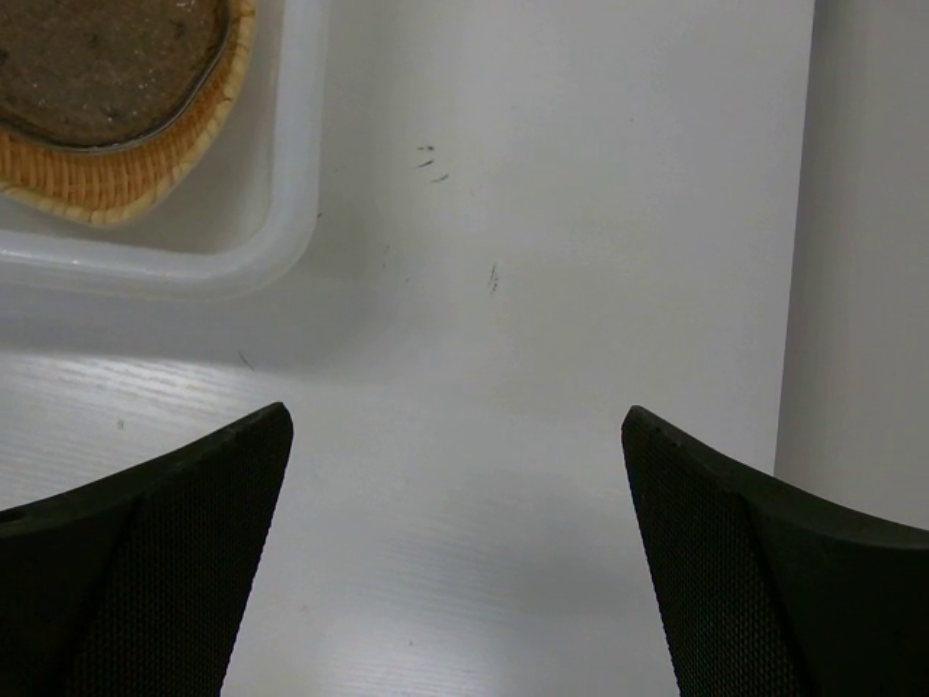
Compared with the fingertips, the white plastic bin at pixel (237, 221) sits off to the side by 14 centimeters left.
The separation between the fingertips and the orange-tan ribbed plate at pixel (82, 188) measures 24 centimeters.
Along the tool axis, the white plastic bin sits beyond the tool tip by 19 centimeters.
